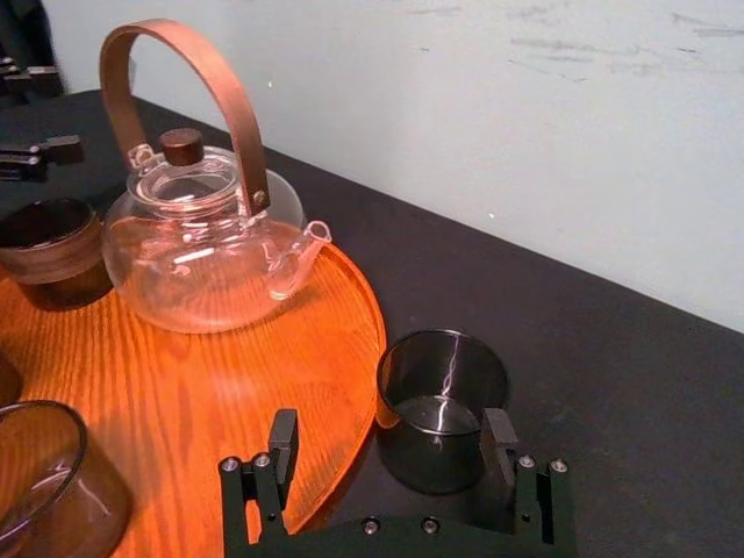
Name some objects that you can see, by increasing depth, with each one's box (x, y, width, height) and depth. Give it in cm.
dark glass cup: [0, 401, 131, 157]; 17.5 cm
round wooden tray: [0, 246, 386, 311]; 27.6 cm
dark glass cup: [377, 330, 132, 164]; 27.7 cm
clear glass teapot: [101, 20, 230, 312]; 28.5 cm
dark glass cup: [0, 199, 112, 111]; 30.9 cm

